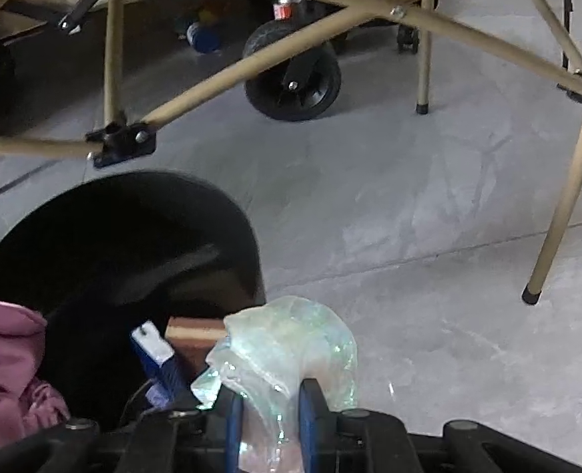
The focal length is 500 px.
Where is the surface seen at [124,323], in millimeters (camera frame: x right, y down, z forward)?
(-170, 88, 481)

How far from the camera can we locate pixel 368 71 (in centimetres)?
98.1

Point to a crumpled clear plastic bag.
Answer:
[289,346]

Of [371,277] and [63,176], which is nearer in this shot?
[371,277]

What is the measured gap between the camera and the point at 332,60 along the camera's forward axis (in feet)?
2.582

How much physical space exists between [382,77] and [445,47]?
0.723ft

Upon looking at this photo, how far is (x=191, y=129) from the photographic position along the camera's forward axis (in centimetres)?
88.8

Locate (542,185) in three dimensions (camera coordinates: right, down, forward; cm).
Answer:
(40.4, -8.7, 72.2)

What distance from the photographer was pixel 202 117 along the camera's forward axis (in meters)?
0.911

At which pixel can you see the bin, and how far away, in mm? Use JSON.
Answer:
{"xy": [135, 246], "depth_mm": 432}

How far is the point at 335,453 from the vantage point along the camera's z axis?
90 millimetres

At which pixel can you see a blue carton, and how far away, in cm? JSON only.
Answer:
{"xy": [159, 359], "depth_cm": 44.7}

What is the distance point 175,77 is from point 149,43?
244 mm

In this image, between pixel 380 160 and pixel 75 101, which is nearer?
pixel 380 160

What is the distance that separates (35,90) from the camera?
111.0 cm

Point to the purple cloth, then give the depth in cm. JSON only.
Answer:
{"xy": [9, 345], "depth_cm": 18.7}

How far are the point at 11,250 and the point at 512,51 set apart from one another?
1.348ft

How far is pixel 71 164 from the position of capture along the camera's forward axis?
86.1 centimetres

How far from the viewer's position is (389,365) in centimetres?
54.3

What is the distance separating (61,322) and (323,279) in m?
0.336

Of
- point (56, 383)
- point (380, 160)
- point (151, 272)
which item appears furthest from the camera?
point (380, 160)
